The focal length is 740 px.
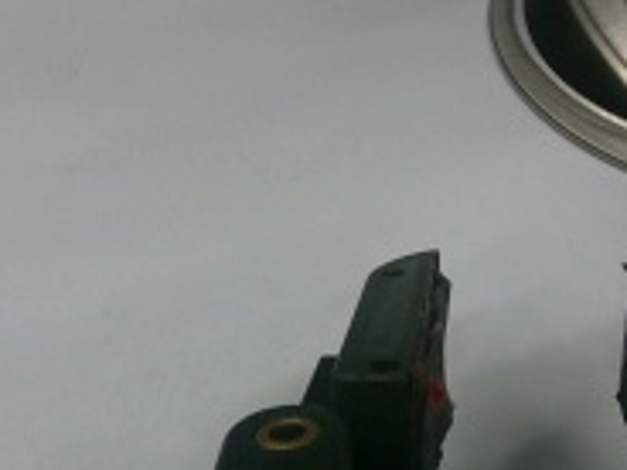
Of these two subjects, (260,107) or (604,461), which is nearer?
(604,461)

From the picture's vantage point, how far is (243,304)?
149mm

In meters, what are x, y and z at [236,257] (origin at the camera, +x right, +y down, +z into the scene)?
(-0.015, 0.005, 0.159)

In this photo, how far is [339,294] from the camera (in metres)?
0.15

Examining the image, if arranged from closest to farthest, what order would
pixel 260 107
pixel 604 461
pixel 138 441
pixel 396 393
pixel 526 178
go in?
pixel 396 393, pixel 604 461, pixel 138 441, pixel 526 178, pixel 260 107

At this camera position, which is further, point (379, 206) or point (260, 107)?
point (260, 107)

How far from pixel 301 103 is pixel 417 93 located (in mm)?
28

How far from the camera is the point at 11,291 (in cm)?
16.6

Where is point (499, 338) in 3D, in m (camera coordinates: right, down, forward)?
(0.033, 0.019, 0.130)

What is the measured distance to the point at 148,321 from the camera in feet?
0.50

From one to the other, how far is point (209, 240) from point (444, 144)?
0.06 meters

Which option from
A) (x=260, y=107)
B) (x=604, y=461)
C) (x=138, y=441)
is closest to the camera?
(x=604, y=461)

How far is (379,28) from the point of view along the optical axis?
0.20m

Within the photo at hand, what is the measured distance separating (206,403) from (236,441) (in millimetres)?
68

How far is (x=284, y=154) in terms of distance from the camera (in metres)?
0.18

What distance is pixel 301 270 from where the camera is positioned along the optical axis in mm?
152

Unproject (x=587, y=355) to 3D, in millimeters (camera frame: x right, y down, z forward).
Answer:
(48, 21, 123)

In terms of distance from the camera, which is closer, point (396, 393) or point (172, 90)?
point (396, 393)

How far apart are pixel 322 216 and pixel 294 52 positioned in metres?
0.06

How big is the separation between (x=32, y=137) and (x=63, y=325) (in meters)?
0.06

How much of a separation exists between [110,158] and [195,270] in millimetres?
46

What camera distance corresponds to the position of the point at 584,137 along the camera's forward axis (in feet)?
0.51

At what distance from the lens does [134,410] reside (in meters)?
0.14
